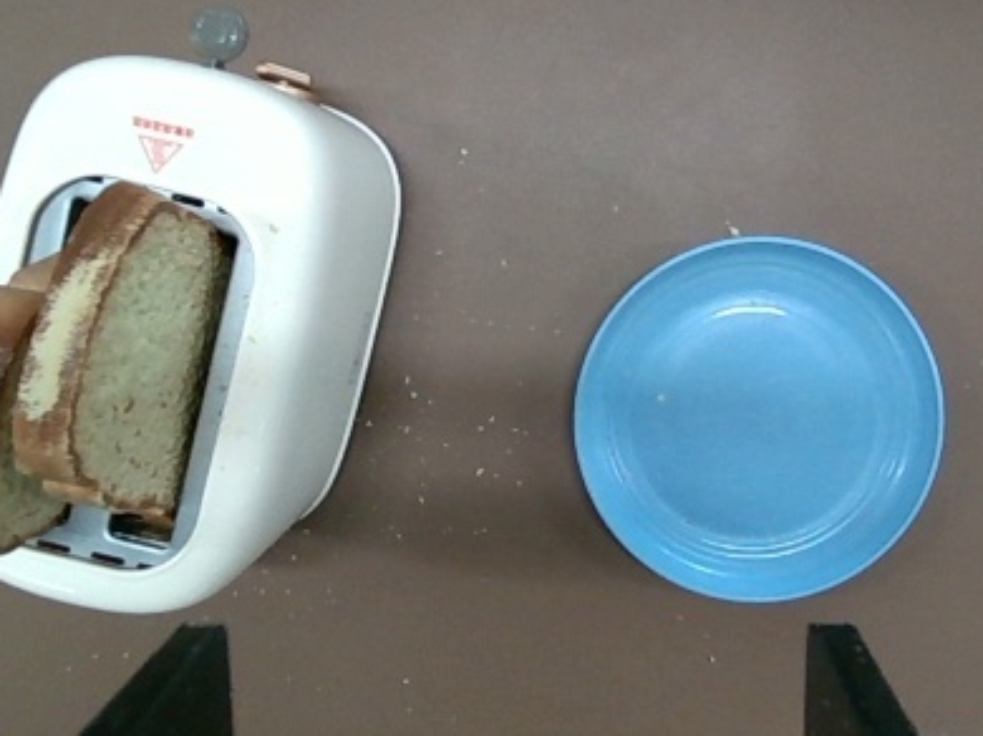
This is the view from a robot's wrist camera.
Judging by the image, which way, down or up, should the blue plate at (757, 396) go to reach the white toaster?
Up
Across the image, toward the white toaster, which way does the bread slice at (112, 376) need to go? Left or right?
Right
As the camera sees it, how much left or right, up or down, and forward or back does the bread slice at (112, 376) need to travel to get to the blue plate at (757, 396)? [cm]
25.0 cm right, then 3.4 cm down, then 22.4 cm forward
